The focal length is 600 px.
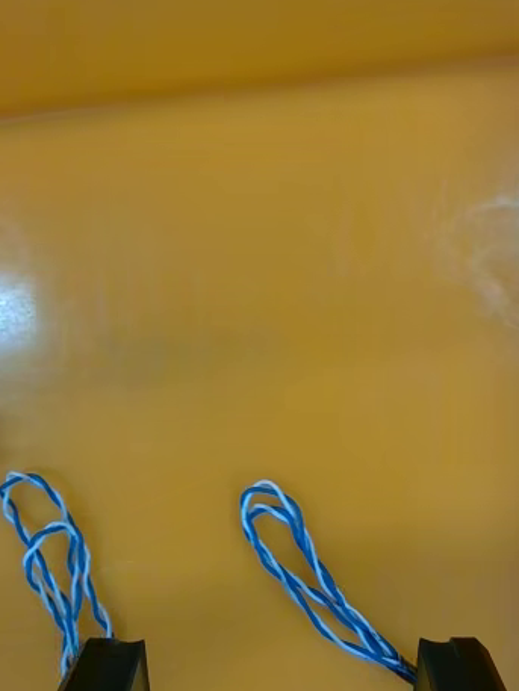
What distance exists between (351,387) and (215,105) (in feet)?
0.259

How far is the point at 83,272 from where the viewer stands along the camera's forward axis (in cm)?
15.6

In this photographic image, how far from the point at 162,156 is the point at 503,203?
87 millimetres

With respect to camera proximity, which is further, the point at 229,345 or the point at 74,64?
the point at 229,345

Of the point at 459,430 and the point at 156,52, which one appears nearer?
the point at 156,52

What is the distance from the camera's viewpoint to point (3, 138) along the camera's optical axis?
15.6cm

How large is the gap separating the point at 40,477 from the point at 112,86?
0.099 meters

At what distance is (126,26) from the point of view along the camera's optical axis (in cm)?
12.1

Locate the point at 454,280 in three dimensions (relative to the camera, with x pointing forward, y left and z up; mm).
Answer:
(150, -49, 16)

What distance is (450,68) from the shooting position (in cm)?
14.7

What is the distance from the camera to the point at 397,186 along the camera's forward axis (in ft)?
0.493

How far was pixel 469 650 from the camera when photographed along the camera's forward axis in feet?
0.312

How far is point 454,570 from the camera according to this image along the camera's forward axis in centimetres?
15.3

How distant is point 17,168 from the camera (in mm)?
156

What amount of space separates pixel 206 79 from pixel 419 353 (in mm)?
85

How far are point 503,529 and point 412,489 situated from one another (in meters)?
0.026

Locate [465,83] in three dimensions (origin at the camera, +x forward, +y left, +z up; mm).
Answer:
(148, -51, 65)

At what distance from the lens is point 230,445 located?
155mm

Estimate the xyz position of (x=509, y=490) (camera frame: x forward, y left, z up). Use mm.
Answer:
(151, -65, -38)

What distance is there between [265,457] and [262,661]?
0.056 m
